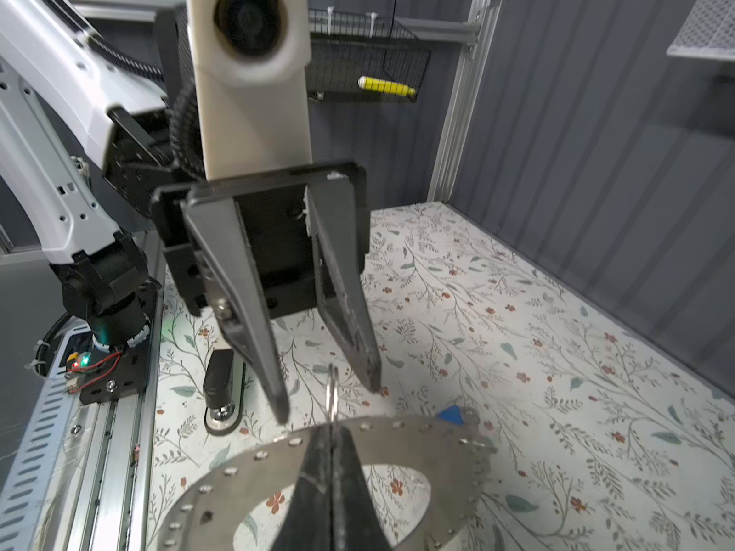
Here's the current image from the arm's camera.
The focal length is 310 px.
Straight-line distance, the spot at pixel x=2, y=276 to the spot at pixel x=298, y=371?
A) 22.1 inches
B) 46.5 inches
A
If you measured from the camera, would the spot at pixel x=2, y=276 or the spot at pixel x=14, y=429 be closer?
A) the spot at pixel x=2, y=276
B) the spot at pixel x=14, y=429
B
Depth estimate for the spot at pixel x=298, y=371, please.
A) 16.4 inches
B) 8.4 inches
A
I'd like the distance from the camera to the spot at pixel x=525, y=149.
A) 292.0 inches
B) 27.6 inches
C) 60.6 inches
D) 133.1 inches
B
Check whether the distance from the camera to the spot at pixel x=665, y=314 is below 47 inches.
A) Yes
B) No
A
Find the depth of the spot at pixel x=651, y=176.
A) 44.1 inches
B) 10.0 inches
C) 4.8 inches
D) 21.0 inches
D
